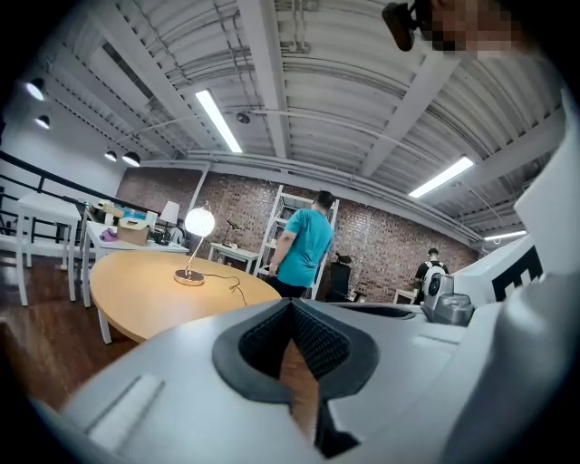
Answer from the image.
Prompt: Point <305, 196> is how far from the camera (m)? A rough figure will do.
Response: Looks like 2.8 meters.

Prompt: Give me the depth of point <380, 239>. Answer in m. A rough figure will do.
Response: The depth is 2.6 meters.

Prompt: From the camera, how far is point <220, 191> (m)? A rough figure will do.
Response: The camera is 3.0 meters from point <220, 191>.

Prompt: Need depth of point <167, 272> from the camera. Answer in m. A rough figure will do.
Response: Somewhere near 0.6 meters.

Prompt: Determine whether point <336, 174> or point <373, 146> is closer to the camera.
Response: Pretty sure it's point <373, 146>.

